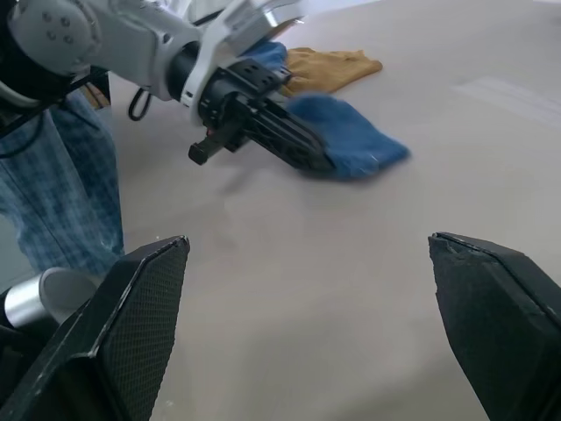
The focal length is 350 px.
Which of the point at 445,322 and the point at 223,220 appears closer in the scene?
the point at 445,322

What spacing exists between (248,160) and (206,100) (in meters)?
0.062

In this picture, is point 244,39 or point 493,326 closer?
point 493,326

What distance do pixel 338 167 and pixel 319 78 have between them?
0.634ft

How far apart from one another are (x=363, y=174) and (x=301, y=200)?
0.050m

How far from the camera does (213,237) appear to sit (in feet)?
0.756

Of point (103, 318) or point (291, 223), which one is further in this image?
point (291, 223)

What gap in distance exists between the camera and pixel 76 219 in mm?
736

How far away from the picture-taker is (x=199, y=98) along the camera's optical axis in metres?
0.264

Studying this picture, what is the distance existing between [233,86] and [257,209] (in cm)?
9.4

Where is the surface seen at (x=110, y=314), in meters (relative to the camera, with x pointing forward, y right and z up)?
(0.061, -0.029, -0.019)

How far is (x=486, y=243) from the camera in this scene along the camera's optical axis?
0.274ft

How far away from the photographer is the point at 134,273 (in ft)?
0.230

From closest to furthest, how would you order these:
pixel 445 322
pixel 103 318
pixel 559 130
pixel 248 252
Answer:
1. pixel 103 318
2. pixel 445 322
3. pixel 248 252
4. pixel 559 130

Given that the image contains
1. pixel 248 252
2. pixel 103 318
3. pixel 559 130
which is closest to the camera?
pixel 103 318

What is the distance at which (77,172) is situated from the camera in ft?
2.353

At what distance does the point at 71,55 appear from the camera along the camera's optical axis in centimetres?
25.1

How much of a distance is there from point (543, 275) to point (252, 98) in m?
0.220

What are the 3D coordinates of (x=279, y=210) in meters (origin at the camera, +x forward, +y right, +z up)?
(0.240, 0.002, -0.001)

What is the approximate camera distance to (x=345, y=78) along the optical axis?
411mm

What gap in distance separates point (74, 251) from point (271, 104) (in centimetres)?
68.6

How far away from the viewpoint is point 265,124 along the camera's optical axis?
0.840 ft

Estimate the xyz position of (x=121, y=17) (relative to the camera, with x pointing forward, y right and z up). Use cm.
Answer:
(24.8, -11.2, 13.9)
